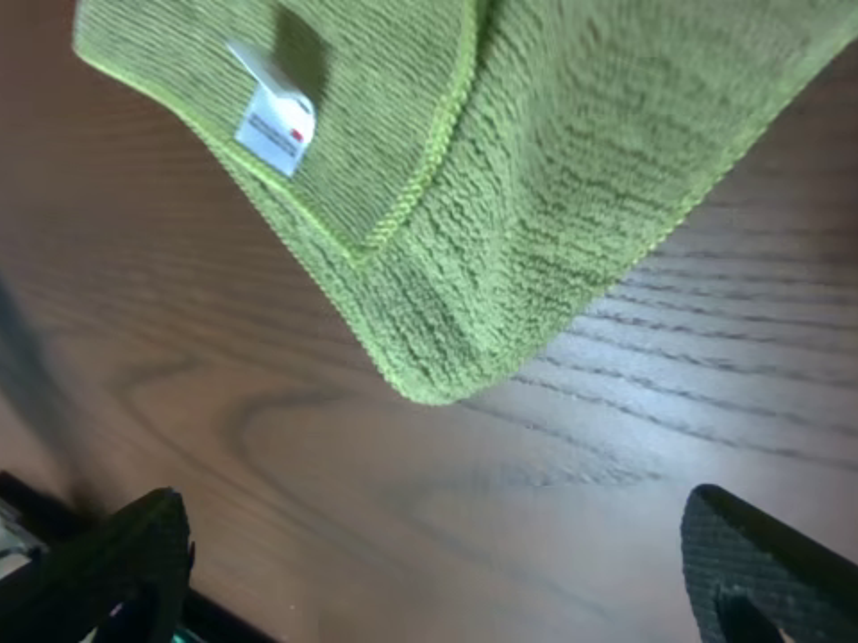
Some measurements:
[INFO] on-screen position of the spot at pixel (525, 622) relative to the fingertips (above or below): below
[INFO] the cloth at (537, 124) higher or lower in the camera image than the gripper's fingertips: higher
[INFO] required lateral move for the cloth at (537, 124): right
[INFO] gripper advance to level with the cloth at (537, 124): 5cm
